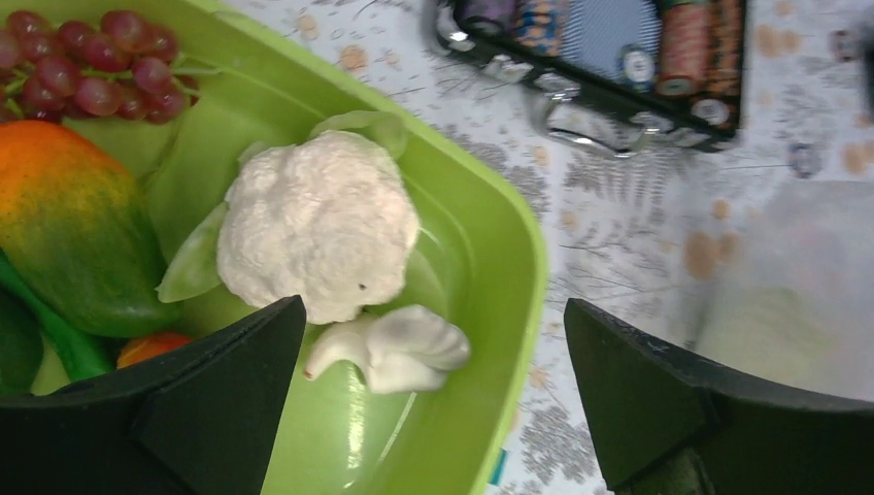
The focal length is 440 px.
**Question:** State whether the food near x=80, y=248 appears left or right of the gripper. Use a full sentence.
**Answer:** The food near x=80, y=248 lies to the gripper's left.

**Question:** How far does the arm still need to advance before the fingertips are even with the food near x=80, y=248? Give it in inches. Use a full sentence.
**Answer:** Along the tool axis, the food near x=80, y=248 sits beyond the tool tip by 2.1 inches.

